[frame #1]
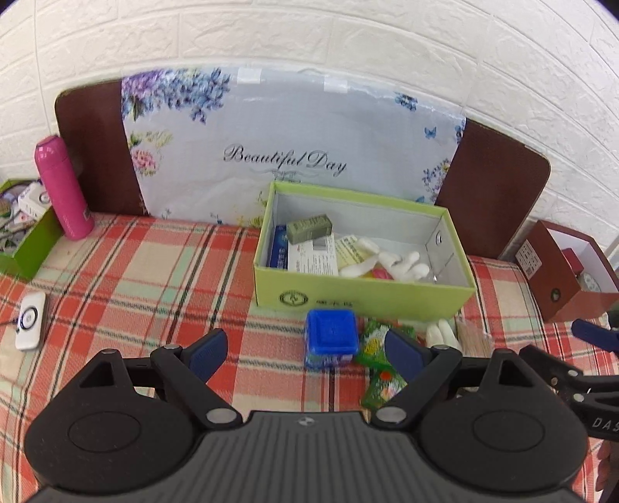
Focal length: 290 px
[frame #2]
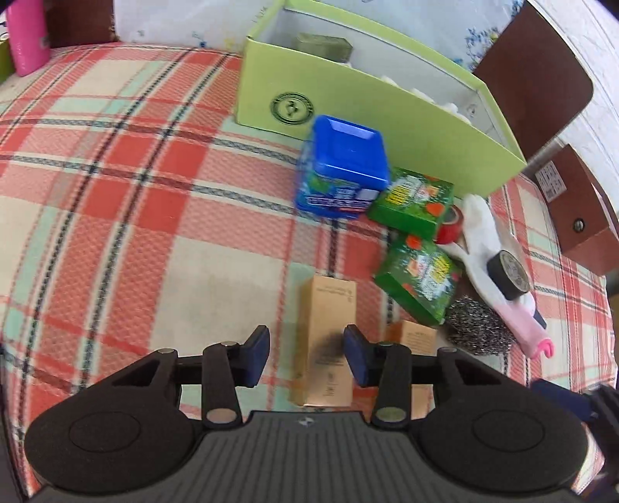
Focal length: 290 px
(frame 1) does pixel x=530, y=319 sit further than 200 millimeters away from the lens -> Yes.
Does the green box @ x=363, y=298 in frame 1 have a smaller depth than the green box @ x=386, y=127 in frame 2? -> No.
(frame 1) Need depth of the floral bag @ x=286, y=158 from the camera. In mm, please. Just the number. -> 376
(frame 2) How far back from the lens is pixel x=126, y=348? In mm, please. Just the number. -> 145
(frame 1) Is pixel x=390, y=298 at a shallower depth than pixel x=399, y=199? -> Yes.
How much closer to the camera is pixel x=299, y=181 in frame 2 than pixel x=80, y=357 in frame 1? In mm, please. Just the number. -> 69
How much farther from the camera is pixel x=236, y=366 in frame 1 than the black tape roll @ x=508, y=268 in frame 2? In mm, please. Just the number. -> 112
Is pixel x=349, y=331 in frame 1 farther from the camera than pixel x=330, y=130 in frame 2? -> Yes.
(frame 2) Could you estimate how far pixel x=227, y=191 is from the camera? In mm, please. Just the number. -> 203
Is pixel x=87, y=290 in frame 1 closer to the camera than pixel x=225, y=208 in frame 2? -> No.
